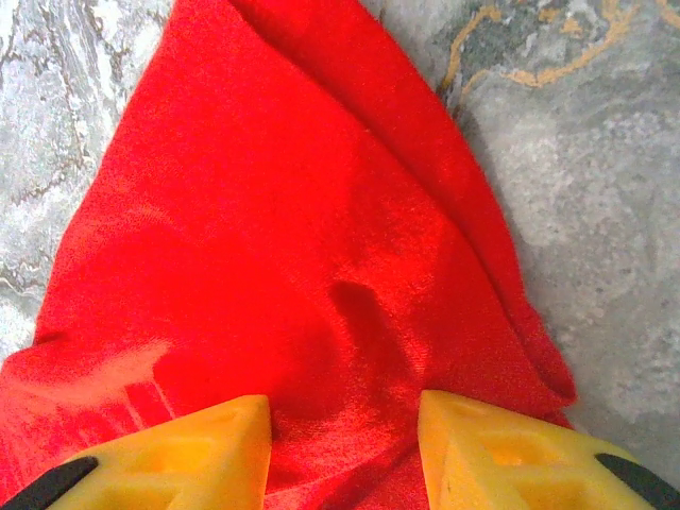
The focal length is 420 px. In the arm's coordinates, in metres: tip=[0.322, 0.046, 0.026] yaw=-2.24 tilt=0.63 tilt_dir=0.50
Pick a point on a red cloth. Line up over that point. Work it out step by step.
Red cloth: pixel (287, 234)
Where the gripper would land: (347, 411)
Offset right in the image ≈ -0.015 m
Offset up in the image ≈ 0.039 m
Image right, in the arm's axes = (cos(yaw), sin(yaw)) = (cos(-2.24), sin(-2.24)) = (-0.620, -0.784)
Image up, in the arm's axes = (-sin(yaw), cos(yaw)) = (0.784, -0.620)
Move = offset right × image right + offset up × image up = -0.015 × (-0.620, -0.784) + 0.039 × (0.784, -0.620) = (0.040, -0.012) m
Target = tip + move = (0.322, 0.046) + (0.040, -0.012) = (0.362, 0.034) m
Length of the move = √(0.040² + (-0.012)²) = 0.042 m
Lined up before the move (within 0.02 m)? 0.042 ≥ 0.02, so no
